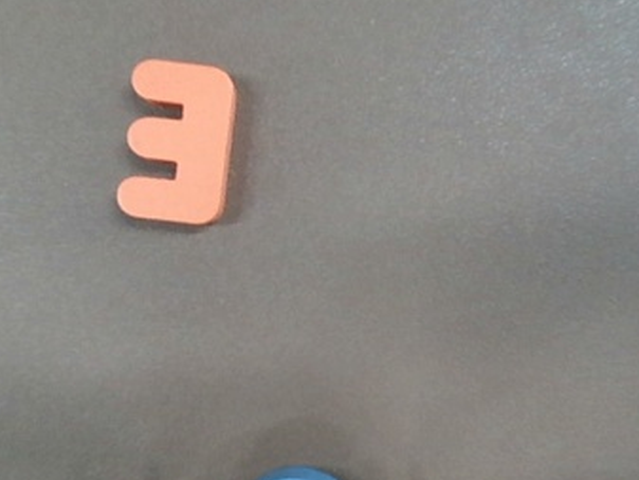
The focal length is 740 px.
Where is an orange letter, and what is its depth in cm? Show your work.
Location: (196, 141)
Endpoints: (168, 220), (186, 63)
Size in pixels = √((186 - 168)² + (220 - 63)²) = 158 px
True size ≈ 3.1 cm
Depth = focal length · true size / size in pixels = 740 · 3.1 / 158 = 14.5 cm
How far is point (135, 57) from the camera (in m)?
0.15
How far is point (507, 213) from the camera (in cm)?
15.7
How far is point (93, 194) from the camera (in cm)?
15.4
